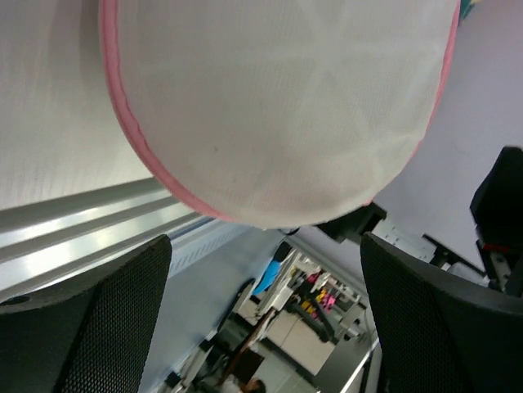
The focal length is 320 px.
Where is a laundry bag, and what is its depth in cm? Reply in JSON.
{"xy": [274, 112], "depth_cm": 12.6}
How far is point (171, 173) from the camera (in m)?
0.133
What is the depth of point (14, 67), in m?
0.103
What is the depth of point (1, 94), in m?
0.104
